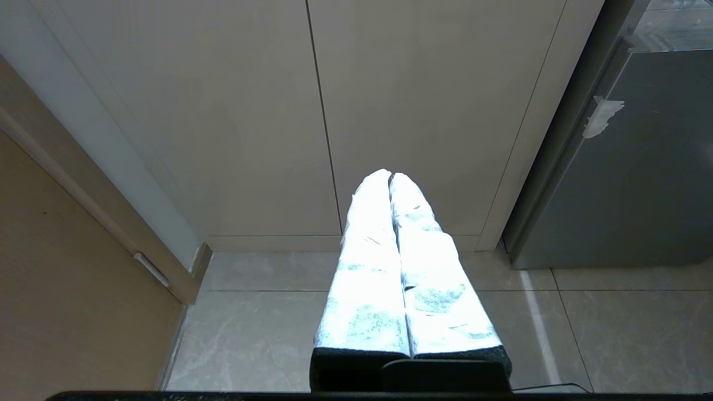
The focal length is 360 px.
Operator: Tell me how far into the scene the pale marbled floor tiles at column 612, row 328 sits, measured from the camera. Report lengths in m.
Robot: 1.091 meters or so.
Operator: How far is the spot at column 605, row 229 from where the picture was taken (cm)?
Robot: It's 101.0 centimeters away.
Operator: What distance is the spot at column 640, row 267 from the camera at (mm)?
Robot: The camera is 1190 millimeters from the spot at column 640, row 267.
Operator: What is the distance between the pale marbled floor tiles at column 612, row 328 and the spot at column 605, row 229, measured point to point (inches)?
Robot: Best guess: 12.8 inches.
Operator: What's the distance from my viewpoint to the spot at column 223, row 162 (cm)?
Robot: That's 98.6 centimeters.
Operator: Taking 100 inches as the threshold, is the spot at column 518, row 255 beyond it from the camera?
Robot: No.
